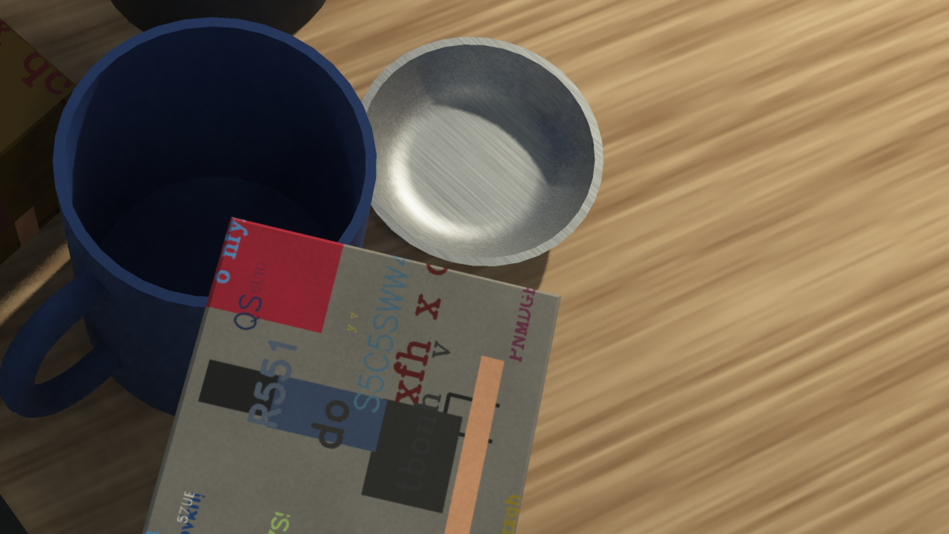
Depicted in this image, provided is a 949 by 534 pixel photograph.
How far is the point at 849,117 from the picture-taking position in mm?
625

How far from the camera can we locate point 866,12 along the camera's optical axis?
64.3 cm

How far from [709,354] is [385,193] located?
0.402ft

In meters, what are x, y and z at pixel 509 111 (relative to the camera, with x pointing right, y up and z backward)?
(0.012, 0.054, -0.602)

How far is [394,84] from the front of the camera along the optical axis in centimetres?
58.9

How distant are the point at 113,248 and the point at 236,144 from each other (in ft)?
0.178

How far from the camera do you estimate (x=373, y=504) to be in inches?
12.74

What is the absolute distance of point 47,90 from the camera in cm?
51.1

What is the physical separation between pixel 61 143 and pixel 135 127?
0.190ft

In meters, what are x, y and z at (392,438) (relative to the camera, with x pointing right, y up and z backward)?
(-0.016, -0.033, -0.329)

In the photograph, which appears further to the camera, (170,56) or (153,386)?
(153,386)

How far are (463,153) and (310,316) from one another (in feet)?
0.866

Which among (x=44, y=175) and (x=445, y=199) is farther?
(x=445, y=199)

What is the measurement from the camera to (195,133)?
0.546m

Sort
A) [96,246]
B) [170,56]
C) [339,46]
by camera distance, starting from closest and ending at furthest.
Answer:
[96,246]
[170,56]
[339,46]

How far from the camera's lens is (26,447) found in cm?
53.9

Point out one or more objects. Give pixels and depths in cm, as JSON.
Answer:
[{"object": "mug", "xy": [176, 190], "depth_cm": 57.4}]

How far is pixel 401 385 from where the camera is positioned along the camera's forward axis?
0.333m
